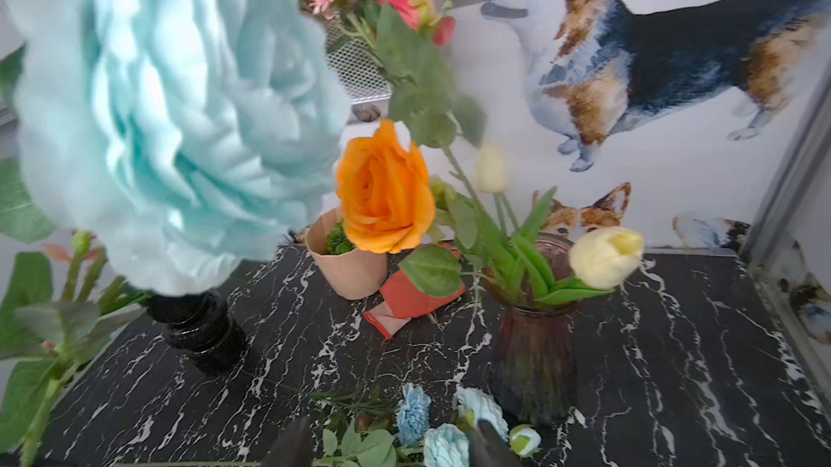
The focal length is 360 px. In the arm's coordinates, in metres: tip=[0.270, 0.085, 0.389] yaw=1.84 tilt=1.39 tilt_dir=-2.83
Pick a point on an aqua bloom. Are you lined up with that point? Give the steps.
Aqua bloom: pixel (413, 408)
Where the gripper would land if lowered vertically: below the picture
Error right in the picture: about -0.055 m
Error up in the picture: about 0.186 m
Picture right, in the arm's axes = (cos(yaw), sin(yaw)) = (cos(1.84), sin(1.84)) = (-0.266, 0.964)
Picture up, in the arm's axes = (-sin(yaw), cos(yaw)) = (-0.964, -0.266)
Move = error right * picture right + error up * picture up = -0.055 * (-0.266, 0.964) + 0.186 * (-0.964, -0.266) = (-0.165, -0.102) m
Target = tip + move = (0.270, 0.085) + (-0.165, -0.102) = (0.105, -0.017) m
Length of the move = sqrt((-0.165)^2 + (-0.102)^2) = 0.194 m
Lined up (within 0.02 m)? 0.194 >= 0.02, so no
